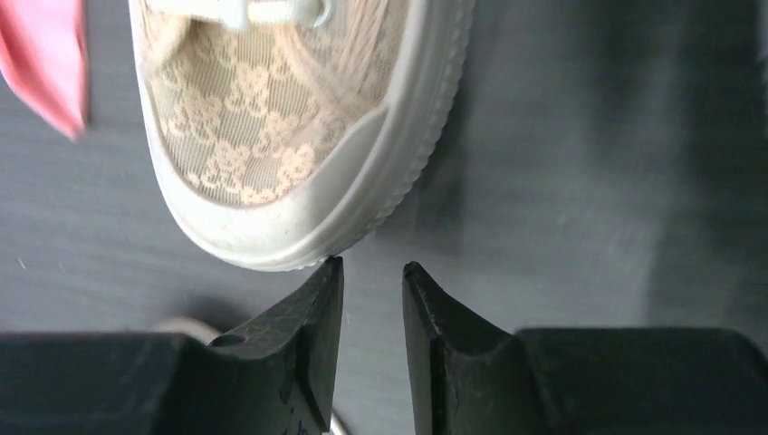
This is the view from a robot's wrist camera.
<question>Looking at this frame, should the TCP go left to align with the shoe located at x=297, y=90?</question>
<answer>yes</answer>
<question>Would the shoe located at x=297, y=90 remain out ahead of the end effector after it moves 0.4 inches forward?</question>
<answer>yes</answer>
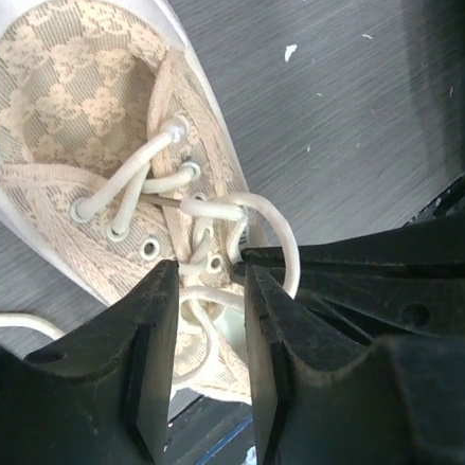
<question>Looking at this frame, should the TCP go left to align with the shoe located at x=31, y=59?</question>
<answer>yes</answer>
<question>Would the shoe remain out ahead of the end effector after it moves 0.63 inches forward?</question>
<answer>yes</answer>
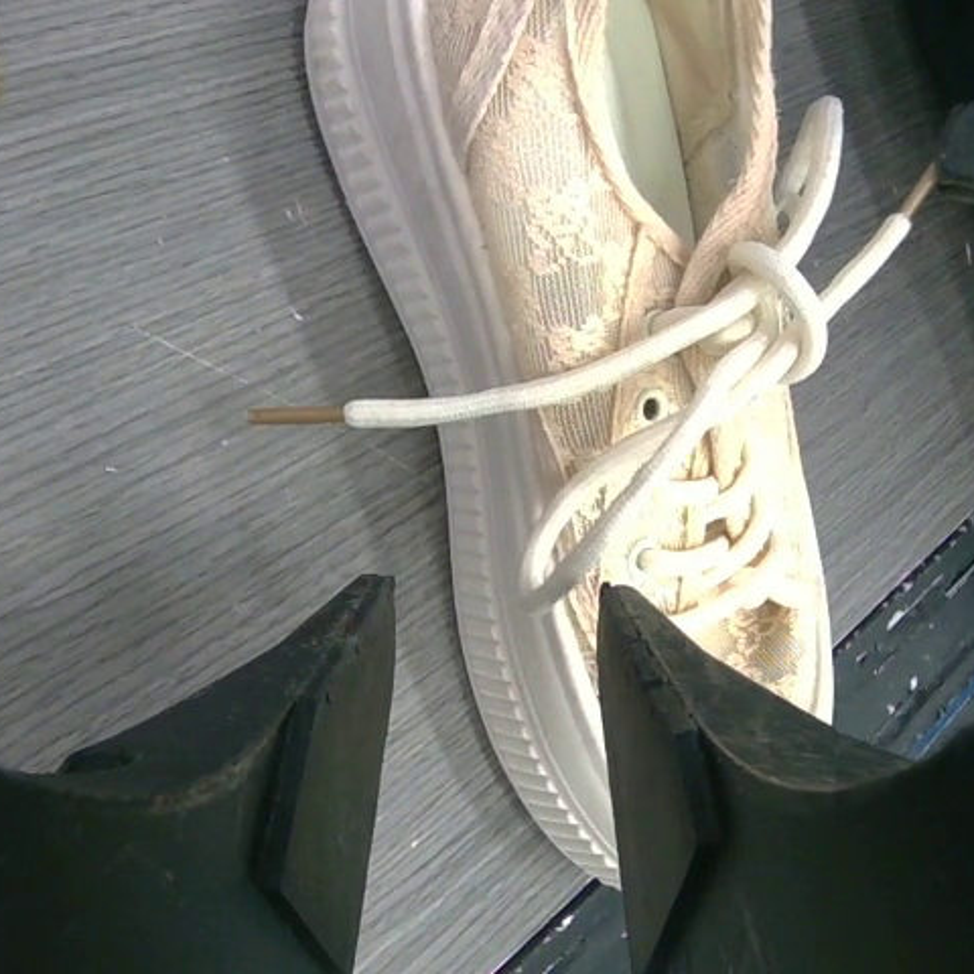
<question>Looking at this frame, should the TCP go left to align with the shoe?</question>
<answer>no</answer>
<question>Would the shoe remain out ahead of the end effector after it moves 2 inches forward?</question>
<answer>yes</answer>
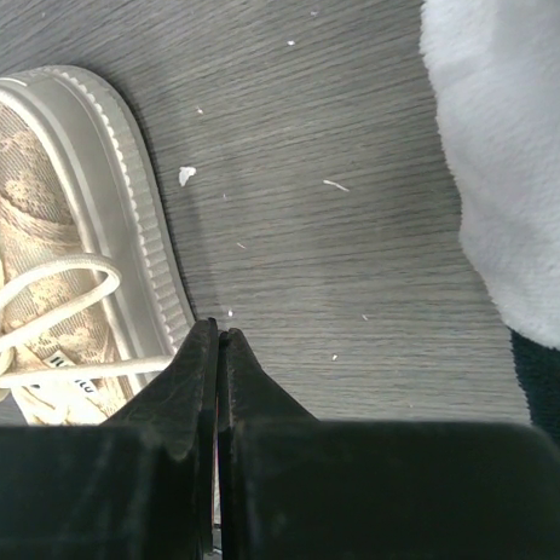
<question>Looking at this frame, should the TCP go left to align with the shoe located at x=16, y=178?</question>
<answer>yes</answer>
<question>Would the shoe remain out ahead of the end effector after it moves 4 inches forward?</question>
<answer>no</answer>
